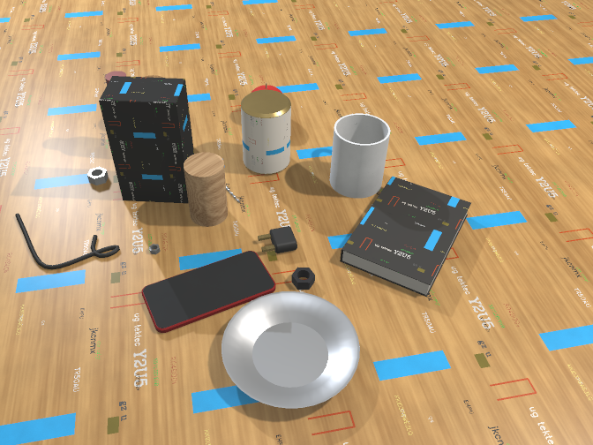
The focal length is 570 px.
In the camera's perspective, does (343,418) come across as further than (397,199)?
No

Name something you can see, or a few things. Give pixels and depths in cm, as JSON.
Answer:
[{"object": "plate", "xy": [290, 350], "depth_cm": 65.2}, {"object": "charger", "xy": [280, 240], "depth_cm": 76.1}, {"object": "cylinder", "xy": [206, 188], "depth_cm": 75.3}, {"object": "nut", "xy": [97, 176], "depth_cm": 85.4}]

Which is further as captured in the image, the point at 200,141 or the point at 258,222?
the point at 200,141

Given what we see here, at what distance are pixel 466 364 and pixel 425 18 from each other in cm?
92.0

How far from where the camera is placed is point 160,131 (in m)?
0.748

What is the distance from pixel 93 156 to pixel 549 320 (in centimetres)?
70.2

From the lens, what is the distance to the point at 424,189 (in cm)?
83.5

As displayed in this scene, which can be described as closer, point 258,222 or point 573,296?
point 573,296

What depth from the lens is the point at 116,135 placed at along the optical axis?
29.75 inches

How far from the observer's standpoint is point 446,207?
2.648 ft

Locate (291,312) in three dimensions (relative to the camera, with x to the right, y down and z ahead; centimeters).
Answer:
(-0.6, 10.7, 68.4)

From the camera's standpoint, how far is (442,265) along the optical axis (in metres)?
0.758

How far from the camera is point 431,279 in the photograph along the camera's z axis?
2.328 feet

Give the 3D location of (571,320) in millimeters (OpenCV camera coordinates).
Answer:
(331, 118, 698)

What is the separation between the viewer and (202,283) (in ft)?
2.342

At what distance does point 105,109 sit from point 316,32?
2.154 ft

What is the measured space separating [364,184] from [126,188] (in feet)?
1.129

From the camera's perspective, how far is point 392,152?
938 mm
